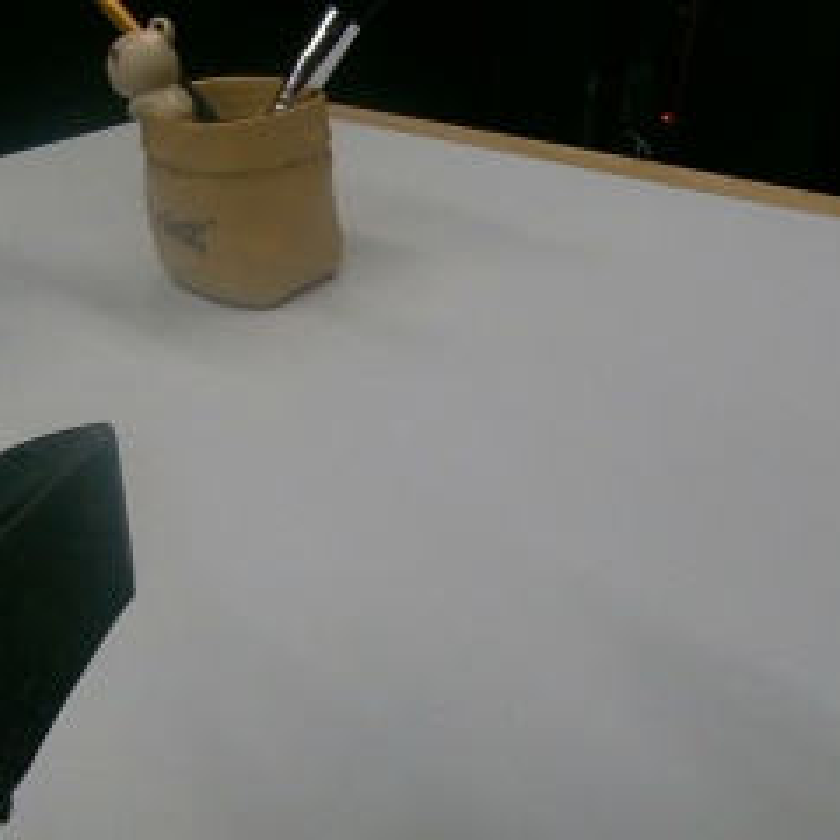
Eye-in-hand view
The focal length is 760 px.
[request] To put the pen holder at pixel [243, 201] dead centre, is aiming the camera a bit more to the right the correct fix?
[reply] no
[request] Would the pen holder at pixel [243, 201] get closer to the centre if the camera's view shifted left?
[reply] yes
